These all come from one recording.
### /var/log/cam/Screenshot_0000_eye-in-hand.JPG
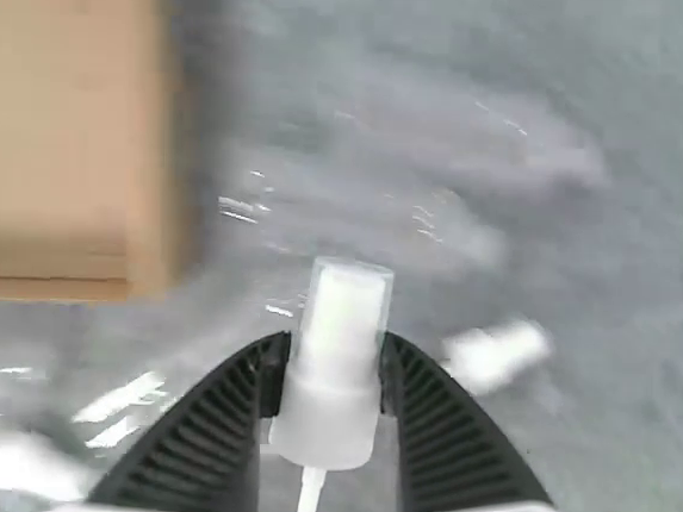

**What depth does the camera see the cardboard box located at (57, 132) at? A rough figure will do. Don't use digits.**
twenty-three centimetres

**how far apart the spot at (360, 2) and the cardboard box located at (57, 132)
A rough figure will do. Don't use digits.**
fourteen centimetres

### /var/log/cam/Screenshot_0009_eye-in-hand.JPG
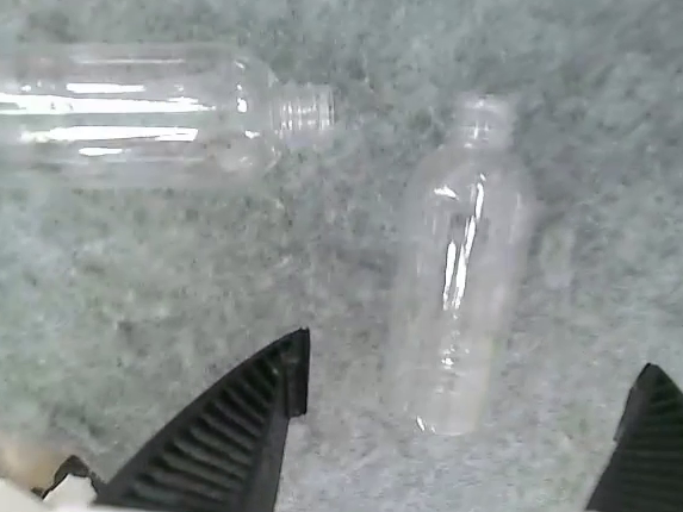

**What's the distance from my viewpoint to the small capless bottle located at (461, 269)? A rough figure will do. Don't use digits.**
twenty-one centimetres

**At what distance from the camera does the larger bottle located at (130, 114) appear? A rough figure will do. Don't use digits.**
nineteen centimetres

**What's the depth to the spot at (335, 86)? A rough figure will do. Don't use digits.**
nineteen centimetres

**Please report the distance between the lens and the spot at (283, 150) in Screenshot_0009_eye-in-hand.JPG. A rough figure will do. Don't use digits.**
nineteen centimetres

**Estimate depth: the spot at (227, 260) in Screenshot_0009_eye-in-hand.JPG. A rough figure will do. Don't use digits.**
twenty-one centimetres

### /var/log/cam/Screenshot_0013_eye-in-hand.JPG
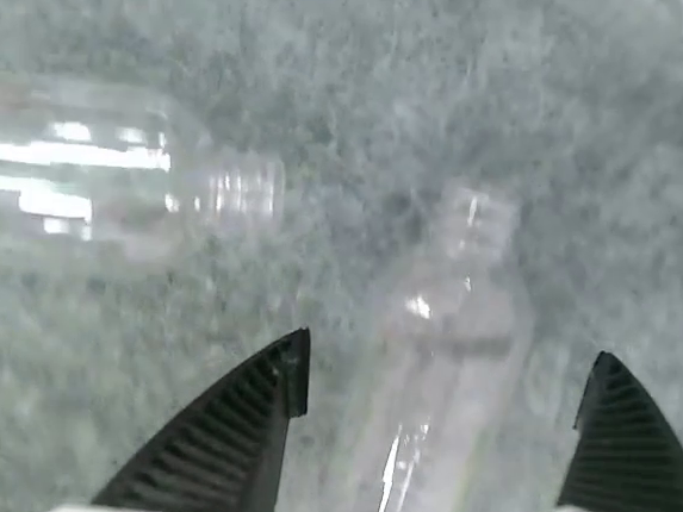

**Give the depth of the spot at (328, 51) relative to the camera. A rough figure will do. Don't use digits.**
fourteen centimetres

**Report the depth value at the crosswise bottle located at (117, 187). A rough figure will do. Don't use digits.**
fifteen centimetres

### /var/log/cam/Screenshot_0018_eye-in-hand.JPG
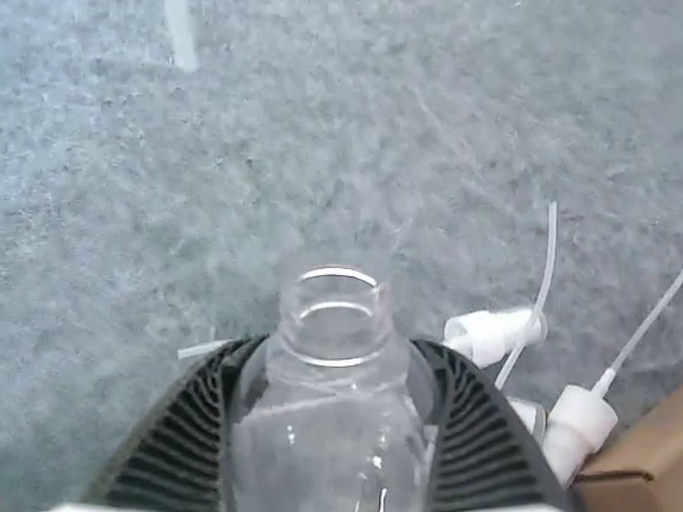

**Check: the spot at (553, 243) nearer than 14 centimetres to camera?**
no

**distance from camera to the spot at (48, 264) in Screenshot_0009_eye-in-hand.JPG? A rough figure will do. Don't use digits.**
twenty-one centimetres

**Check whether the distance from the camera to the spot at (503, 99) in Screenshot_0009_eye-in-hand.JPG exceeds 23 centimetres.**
no

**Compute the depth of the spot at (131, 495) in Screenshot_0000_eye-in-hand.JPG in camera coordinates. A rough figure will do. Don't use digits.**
eight centimetres

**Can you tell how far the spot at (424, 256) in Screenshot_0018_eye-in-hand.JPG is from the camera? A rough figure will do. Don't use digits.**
twenty-four centimetres

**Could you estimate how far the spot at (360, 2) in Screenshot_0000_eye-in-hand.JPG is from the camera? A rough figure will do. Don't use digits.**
twenty-four centimetres

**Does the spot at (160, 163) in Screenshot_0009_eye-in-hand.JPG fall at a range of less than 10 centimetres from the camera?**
no

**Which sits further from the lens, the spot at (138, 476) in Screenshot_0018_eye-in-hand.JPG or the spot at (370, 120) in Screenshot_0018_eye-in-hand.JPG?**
the spot at (370, 120) in Screenshot_0018_eye-in-hand.JPG

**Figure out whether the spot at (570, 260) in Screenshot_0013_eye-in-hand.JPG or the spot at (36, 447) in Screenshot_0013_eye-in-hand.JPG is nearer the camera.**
the spot at (570, 260) in Screenshot_0013_eye-in-hand.JPG

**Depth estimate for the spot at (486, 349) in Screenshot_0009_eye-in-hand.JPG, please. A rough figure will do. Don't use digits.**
twenty-two centimetres

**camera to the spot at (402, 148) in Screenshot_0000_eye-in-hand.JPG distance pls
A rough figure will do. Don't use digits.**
twenty-four centimetres

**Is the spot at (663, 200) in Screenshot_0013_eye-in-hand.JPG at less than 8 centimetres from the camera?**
no

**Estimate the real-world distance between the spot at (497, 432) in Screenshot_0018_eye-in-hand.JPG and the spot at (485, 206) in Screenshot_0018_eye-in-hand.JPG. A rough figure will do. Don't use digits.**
eighteen centimetres

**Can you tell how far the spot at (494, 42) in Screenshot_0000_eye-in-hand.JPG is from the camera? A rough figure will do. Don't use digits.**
twenty-four centimetres

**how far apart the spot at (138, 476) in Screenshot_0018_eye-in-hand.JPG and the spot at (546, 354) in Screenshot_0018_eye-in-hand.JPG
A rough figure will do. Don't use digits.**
nineteen centimetres

